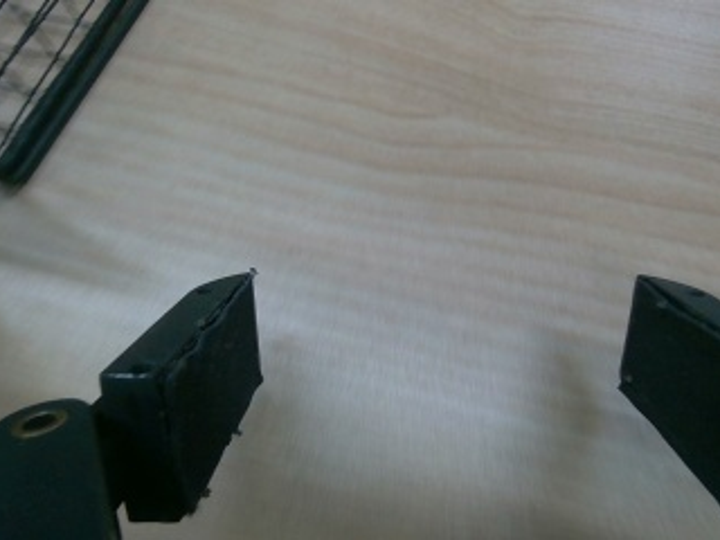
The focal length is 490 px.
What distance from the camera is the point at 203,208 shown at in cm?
13.0

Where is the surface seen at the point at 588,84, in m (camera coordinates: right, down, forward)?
(0.069, -0.056, 0.142)

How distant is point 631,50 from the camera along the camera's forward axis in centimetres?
14.7

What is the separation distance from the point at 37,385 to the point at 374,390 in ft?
0.247

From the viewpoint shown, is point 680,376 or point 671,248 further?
point 671,248

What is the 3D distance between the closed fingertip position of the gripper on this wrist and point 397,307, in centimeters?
1.1

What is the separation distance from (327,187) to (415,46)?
57 mm

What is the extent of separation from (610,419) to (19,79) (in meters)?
0.182

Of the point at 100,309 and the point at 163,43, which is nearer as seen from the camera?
the point at 100,309

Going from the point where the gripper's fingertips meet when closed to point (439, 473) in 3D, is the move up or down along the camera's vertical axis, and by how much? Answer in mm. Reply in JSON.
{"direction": "down", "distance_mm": 37}

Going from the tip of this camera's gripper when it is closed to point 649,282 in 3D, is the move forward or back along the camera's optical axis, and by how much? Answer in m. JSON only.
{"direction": "back", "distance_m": 0.029}

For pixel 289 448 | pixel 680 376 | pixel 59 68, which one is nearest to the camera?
pixel 680 376

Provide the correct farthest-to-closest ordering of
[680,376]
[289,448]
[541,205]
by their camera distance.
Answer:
[541,205] > [289,448] > [680,376]

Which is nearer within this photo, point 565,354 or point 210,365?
point 210,365

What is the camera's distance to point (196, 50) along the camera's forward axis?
0.151 m

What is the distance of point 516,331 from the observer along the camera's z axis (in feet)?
0.375

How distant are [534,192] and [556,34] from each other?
0.196 feet

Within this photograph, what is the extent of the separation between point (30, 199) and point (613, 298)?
0.495 ft

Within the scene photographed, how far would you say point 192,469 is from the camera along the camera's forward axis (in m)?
0.068

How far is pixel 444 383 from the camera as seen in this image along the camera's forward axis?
0.362 feet

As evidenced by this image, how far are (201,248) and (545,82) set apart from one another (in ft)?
0.359

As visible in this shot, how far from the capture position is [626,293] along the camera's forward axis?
0.383 feet

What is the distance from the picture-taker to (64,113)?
0.463 feet

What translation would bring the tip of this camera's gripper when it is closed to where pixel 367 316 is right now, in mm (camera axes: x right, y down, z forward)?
(-15, 5, 6)

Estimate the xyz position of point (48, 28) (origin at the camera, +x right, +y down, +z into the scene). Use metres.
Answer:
(-0.094, -0.073, 0.154)

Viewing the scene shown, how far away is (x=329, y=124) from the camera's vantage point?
139 mm

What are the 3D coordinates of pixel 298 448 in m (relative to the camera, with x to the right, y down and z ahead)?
(-0.013, 0.039, 0.106)
